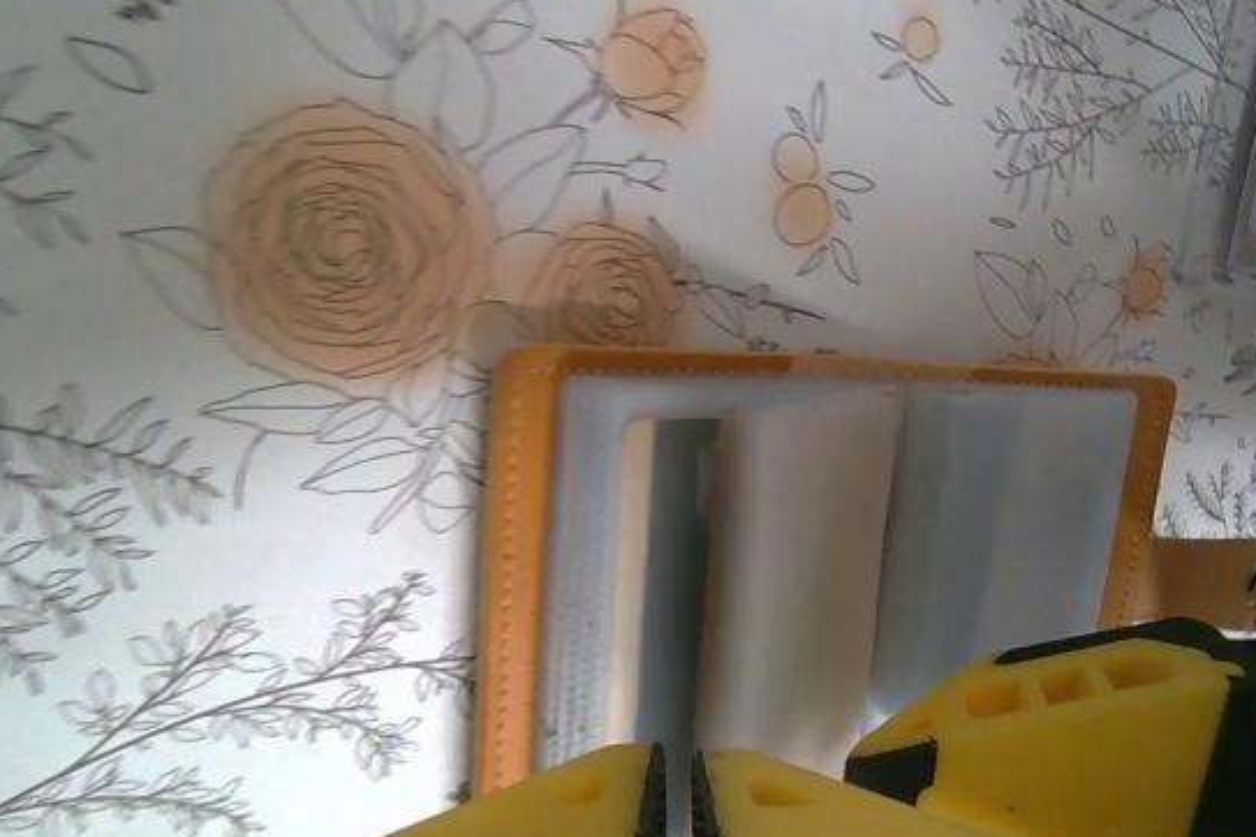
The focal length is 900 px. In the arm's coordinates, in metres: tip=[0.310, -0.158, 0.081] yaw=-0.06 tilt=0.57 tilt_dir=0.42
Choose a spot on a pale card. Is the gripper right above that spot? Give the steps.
Pale card: at (810, 560)
Going straight down, the gripper lands at: (497, 610)
Error right in the picture: about 0.058 m
Error up in the picture: about 0.000 m
Picture right, in the arm's axes = (cos(yaw), sin(yaw)) = (cos(-0.06), sin(-0.06)) = (0.998, -0.060)
Picture up, in the arm's axes = (-sin(yaw), cos(yaw)) = (0.060, 0.998)
Move = error right * picture right + error up * picture up = 0.058 * (0.998, -0.060) + 0.000 * (0.060, 0.998) = (0.058, -0.003) m
New position = tip + move = (0.310, -0.158) + (0.058, -0.003) = (0.368, -0.161) m
Length of the move = sqrt(0.058^2 + (-0.003)^2) = 0.058 m
Lined up (within 0.02 m)? 0.058 >= 0.02, so no
